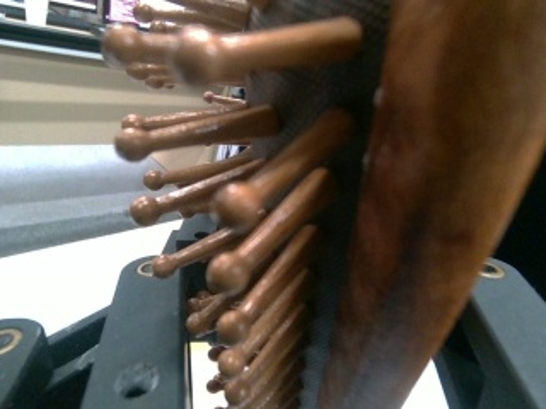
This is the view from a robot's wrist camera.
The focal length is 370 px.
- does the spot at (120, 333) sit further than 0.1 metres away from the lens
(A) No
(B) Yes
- A
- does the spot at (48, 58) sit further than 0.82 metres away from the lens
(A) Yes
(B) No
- A
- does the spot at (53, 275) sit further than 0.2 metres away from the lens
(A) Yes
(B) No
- A
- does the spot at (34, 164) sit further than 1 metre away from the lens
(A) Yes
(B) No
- A
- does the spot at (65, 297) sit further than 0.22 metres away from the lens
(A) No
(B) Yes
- B
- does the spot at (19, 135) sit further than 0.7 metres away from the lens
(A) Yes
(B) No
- A
